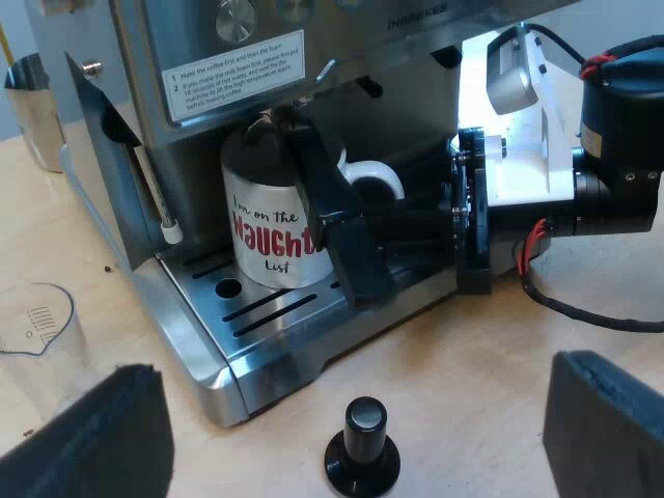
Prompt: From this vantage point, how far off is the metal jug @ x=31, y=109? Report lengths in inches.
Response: 22.3 in, roughly.

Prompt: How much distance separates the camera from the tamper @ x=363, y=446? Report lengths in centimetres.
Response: The camera is 37.5 cm from the tamper @ x=363, y=446.

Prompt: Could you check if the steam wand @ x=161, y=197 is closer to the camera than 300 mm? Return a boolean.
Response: False

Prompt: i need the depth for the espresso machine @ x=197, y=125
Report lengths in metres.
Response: Maybe 0.284 m.

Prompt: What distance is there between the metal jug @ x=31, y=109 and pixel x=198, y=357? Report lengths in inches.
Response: Roughly 12.3 in.

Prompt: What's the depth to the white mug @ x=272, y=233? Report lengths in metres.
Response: Looks like 0.406 m.

